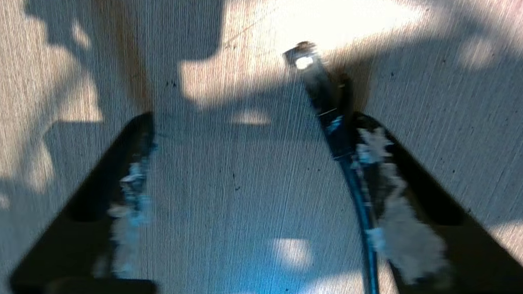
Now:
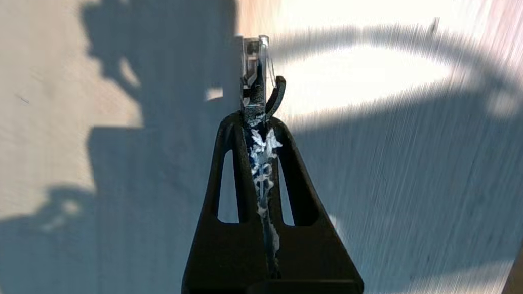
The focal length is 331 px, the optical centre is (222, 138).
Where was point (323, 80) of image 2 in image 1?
out of view
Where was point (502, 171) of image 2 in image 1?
out of view
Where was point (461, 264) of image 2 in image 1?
[504, 219]
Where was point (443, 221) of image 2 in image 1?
[492, 172]
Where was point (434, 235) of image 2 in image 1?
[479, 188]
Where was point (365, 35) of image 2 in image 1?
out of view
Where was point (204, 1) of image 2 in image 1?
out of view
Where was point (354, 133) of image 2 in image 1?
[399, 68]
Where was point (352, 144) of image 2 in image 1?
[394, 82]
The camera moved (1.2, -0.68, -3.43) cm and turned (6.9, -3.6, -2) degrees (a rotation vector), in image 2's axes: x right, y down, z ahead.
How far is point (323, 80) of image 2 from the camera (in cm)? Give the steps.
In image 1: out of view, so can't triangulate
Depth ≈ 14.8 cm
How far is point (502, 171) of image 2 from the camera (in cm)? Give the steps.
In image 1: out of view, so can't triangulate
Depth ≈ 15.1 cm
